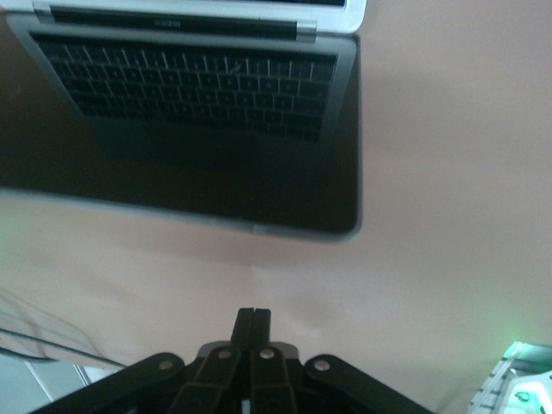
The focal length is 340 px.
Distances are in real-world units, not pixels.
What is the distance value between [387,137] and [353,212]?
20.8cm

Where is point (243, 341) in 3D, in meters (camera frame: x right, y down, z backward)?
(-0.013, 0.052, -0.128)

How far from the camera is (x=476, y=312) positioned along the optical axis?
1.293 ft

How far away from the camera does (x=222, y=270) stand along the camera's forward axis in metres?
0.423

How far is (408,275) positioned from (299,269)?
12.5 centimetres

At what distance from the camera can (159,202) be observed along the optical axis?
11.6 cm

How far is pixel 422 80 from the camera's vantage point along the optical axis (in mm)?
266

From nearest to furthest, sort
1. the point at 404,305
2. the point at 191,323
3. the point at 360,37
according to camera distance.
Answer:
the point at 360,37, the point at 404,305, the point at 191,323

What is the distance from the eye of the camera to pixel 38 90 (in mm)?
178

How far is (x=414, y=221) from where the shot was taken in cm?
33.8

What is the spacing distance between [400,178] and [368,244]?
86mm

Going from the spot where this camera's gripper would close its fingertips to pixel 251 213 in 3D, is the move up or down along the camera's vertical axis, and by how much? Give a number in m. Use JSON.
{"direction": "up", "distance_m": 0.058}

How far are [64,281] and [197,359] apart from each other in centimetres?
47.4

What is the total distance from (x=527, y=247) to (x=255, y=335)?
0.330 m

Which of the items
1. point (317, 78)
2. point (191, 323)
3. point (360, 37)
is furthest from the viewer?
point (191, 323)

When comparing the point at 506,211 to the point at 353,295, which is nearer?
the point at 506,211

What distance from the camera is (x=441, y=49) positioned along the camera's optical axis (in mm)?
252

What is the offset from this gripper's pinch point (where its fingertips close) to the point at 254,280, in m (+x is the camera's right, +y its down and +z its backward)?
(-0.019, 0.032, -0.261)

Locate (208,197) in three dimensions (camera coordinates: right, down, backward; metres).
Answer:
(-0.025, -0.004, -0.118)

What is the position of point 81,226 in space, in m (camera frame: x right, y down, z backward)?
(-0.251, 0.023, -0.422)

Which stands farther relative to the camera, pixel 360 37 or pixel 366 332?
pixel 366 332

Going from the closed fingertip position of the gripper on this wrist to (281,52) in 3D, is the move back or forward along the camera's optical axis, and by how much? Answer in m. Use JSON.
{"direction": "forward", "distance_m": 0.071}

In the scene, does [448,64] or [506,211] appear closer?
[448,64]

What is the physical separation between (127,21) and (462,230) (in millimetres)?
364

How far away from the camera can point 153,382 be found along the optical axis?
0.101 m

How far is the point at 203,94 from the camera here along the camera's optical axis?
0.590 ft

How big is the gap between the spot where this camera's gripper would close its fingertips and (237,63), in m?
0.164
